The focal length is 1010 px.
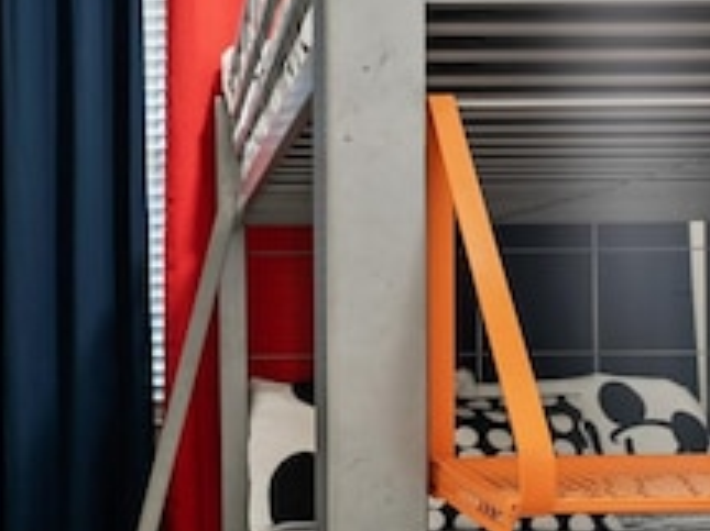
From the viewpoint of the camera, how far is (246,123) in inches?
83.8

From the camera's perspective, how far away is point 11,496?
8.98 feet

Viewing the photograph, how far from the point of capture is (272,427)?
264cm

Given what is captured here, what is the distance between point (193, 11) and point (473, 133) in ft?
4.71

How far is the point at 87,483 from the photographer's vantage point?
2.74 meters

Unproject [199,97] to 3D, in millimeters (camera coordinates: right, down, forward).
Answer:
(-451, -476, 2858)

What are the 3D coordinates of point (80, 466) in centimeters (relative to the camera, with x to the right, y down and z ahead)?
(-78, 57, 274)

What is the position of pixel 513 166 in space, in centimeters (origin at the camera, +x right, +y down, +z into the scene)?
(31, -20, 213)

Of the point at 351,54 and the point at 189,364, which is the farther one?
the point at 189,364

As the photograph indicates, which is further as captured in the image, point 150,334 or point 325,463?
point 150,334

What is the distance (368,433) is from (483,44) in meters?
0.45

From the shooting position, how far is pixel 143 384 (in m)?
2.79

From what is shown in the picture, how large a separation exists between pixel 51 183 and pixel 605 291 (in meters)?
1.69

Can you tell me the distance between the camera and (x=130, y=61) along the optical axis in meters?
2.84

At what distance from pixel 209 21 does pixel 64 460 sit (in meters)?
1.32

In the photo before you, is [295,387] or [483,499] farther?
[295,387]

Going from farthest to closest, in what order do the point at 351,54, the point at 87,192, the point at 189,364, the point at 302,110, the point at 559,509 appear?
the point at 87,192 → the point at 189,364 → the point at 302,110 → the point at 351,54 → the point at 559,509

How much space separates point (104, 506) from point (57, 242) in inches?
30.4

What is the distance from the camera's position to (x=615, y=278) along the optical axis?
127 inches

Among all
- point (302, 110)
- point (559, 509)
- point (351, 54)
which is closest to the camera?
point (559, 509)

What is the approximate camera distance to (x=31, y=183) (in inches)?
109

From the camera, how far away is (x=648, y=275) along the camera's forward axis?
3.25m

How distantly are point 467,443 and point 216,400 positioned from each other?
30.7 inches
